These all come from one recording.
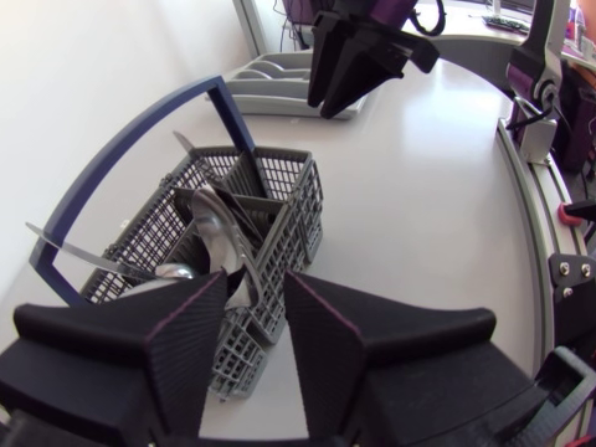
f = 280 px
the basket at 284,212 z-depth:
0.218 meters
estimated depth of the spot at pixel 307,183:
0.256 meters
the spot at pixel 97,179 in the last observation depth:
0.132 meters
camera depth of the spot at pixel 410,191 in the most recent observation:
0.361 meters
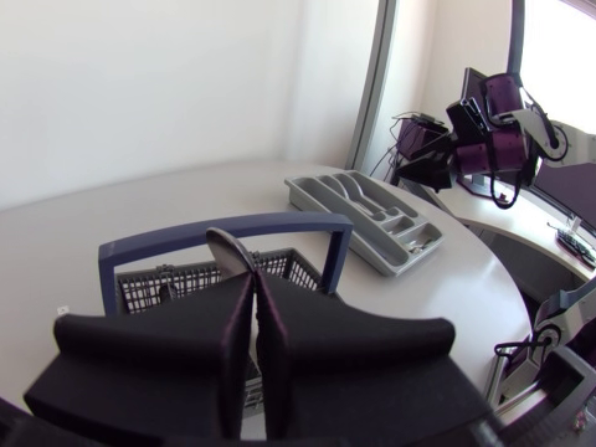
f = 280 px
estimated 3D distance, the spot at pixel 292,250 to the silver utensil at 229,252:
0.241 meters
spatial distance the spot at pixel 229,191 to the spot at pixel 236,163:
0.212 meters
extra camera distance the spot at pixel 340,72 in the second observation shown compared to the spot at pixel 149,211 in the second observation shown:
0.539 meters
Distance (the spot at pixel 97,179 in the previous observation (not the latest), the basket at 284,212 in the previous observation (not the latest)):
0.137 meters
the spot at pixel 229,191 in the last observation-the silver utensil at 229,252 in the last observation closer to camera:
The silver utensil at 229,252 in the last observation
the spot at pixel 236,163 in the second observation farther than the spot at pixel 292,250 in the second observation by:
0.529 meters
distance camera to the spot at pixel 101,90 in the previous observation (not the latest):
0.557 meters
